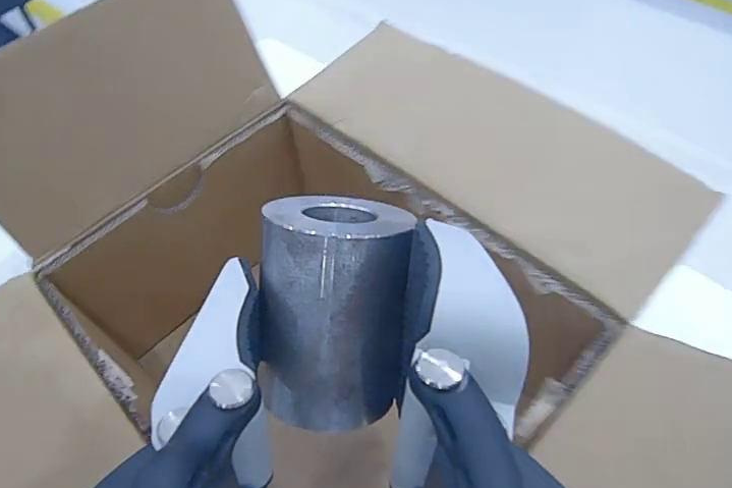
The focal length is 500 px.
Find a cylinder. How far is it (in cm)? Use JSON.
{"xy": [336, 257], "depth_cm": 10.4}
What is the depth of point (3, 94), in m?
0.291
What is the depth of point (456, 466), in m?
0.071
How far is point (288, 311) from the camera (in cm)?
11.0
